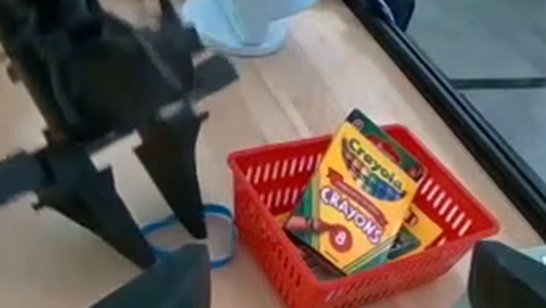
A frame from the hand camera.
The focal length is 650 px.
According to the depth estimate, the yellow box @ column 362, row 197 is 42.5 cm from the camera.
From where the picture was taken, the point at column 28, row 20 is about 33.6 cm away.
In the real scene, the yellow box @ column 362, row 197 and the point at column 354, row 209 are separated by 1.2 cm, point to point.
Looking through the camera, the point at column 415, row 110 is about 62.1 cm away.
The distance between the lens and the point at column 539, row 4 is 328.6 cm.
